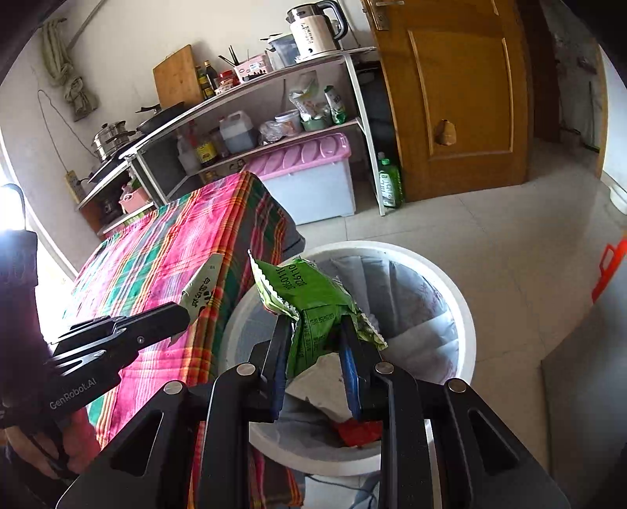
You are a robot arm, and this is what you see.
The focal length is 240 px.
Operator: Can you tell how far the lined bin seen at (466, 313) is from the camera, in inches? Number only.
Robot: 6.9
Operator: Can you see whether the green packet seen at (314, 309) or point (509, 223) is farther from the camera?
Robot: point (509, 223)
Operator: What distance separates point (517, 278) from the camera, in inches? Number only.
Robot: 24.5
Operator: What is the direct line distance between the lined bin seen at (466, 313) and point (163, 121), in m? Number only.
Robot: 1.303
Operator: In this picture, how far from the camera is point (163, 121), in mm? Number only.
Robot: 848
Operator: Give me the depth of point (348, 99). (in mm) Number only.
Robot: 1011
